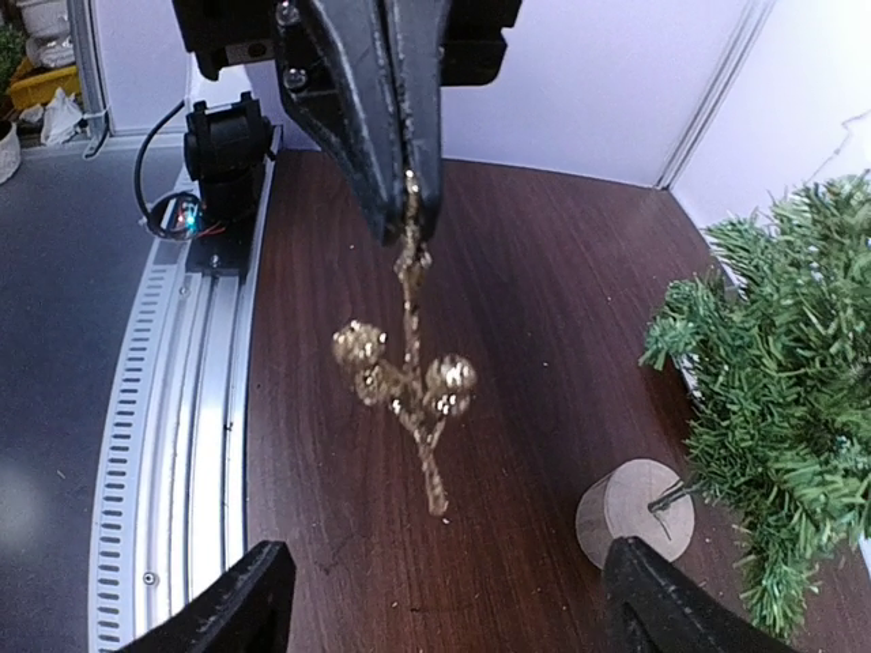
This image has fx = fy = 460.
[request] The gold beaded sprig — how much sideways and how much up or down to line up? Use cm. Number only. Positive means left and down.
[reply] [0.6, -3.6]
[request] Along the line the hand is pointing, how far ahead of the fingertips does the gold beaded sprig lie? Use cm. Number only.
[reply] 1.5
